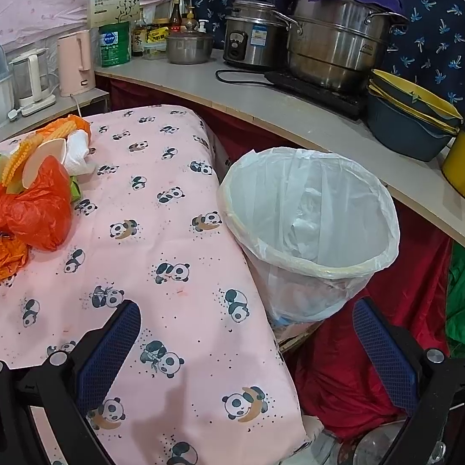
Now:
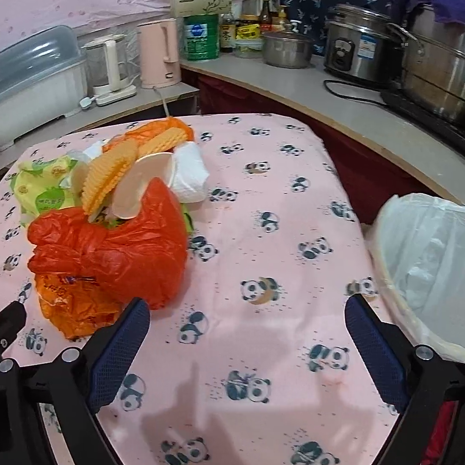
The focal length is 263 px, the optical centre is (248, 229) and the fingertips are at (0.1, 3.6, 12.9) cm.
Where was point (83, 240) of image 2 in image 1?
[1, 203]
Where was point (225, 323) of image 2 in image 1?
[96, 254]
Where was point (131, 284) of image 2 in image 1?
[29, 226]
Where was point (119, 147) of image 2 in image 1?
[29, 140]
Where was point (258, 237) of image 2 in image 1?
[128, 194]
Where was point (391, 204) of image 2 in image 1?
[247, 157]
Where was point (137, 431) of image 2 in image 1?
[31, 341]
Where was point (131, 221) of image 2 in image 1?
[30, 184]
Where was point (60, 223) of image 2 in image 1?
out of view
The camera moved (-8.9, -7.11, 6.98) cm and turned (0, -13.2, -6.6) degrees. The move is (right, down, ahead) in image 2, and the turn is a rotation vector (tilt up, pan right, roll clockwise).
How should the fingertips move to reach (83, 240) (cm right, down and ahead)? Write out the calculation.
In image 1: (1, 203)
Lens distortion: too large to triangulate
Depth by eye ≈ 19.2 cm
Right of the camera ≈ -14.1 cm
Down from the camera ≈ 1.0 cm
From the fingertips = (right, down, depth) - fingertips = (-14.1, 1.0, 19.2) - (0.1, 3.6, 12.9) = (-14.2, -2.6, 6.3) cm
Between the fingers? no
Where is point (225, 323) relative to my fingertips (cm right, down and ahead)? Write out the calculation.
In image 1: (96, 254)
Lens distortion: large, but it mostly cancels out here
Corrected for the turn = (96, 254) rotated by (0, 13.2, 6.6) degrees = (167, 239)
Parallax in y = 239 - 323 = -84 px
Pixels from centre = 239 - 229 = 10 px
Depth = (focal length · move down - pixels from centre · move ahead) / parallax = (263 · (-7.11) - 10 · 6.98) / (-84) = (-1869.93 - 69.8) / (-84) = -1939.73 / (-84) = 23.1 cm
Right of the camera ≈ -2.1 cm
Down from the camera ≈ 8.7 cm
From the fingertips = (right, down, depth) - fingertips = (-2.1, 8.7, 23.1) - (0.1, 3.6, 12.9) = (-2.2, 5.1, 10.2) cm
Between the fingers? no
